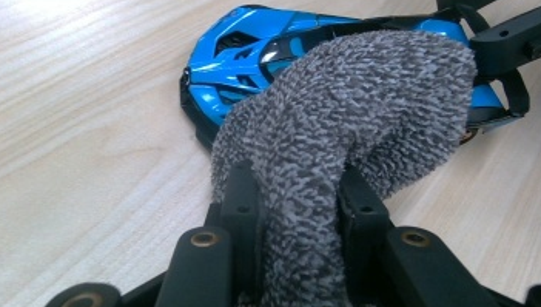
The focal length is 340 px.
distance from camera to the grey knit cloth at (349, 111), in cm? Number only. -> 8.2
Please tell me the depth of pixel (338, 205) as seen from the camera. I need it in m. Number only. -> 0.076
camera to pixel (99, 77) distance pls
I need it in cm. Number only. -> 15.0
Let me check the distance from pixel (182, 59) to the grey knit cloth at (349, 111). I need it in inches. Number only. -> 4.3
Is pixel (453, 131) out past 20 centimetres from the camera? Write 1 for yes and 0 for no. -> 0
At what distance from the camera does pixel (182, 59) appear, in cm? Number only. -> 16.4
